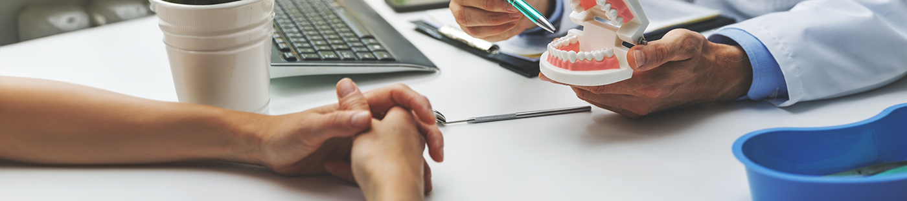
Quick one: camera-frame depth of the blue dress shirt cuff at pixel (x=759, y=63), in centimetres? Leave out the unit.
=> 56.4
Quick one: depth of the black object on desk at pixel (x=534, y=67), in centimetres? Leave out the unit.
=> 64.6
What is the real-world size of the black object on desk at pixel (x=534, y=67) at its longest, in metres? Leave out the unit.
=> 0.312
